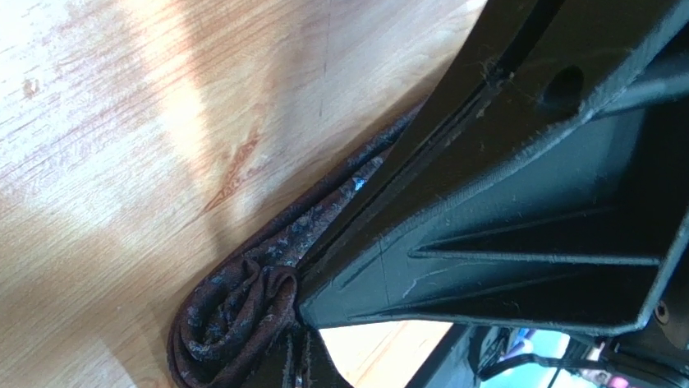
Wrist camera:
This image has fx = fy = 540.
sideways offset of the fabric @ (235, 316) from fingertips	Left 0.6 inches.
